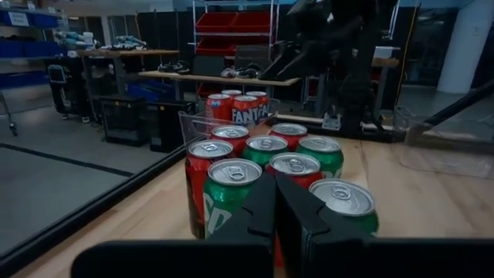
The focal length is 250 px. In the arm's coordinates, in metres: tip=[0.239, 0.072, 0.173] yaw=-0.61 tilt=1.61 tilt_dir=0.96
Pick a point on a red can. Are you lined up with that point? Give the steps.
Red can: at (290, 131)
Going straight down, the gripper lands: below the picture
Gap right in the picture ≈ 0.054 m
Gap up in the picture ≈ 0.263 m
Picture right, in the arm's axes = (cos(yaw), sin(yaw)) = (cos(-0.61), sin(-0.61)) = (0.820, -0.573)
Picture up, in the arm's axes = (-sin(yaw), cos(yaw)) = (0.573, 0.820)
Move = gap right * picture right + gap up * picture up = 0.054 * (0.820, -0.573) + 0.263 * (0.573, 0.820) = (0.195, 0.185) m
Goal = tip + move = (0.239, 0.072) + (0.195, 0.185) = (0.434, 0.257) m
Length of the move = sqrt(0.195^2 + 0.185^2) = 0.269 m
Lined up (within 0.02 m)? 0.269 >= 0.02, so no
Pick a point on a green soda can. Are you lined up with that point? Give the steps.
Green soda can: at (349, 200)
Going straight down, the gripper lands: below the picture
Gap right in the picture ≈ 0.077 m
Gap up in the picture ≈ 0.088 m
Picture right, in the arm's axes = (cos(yaw), sin(yaw)) = (cos(-0.61), sin(-0.61)) = (0.820, -0.573)
Picture up, in the arm's axes = (-sin(yaw), cos(yaw)) = (0.573, 0.820)
Move = gap right * picture right + gap up * picture up = 0.077 * (0.820, -0.573) + 0.088 * (0.573, 0.820) = (0.114, 0.028) m
Goal = tip + move = (0.239, 0.072) + (0.114, 0.028) = (0.353, 0.100) m
Length of the move = sqrt(0.114^2 + 0.028^2) = 0.117 m
Lined up (within 0.02 m)? 0.117 >= 0.02, so no
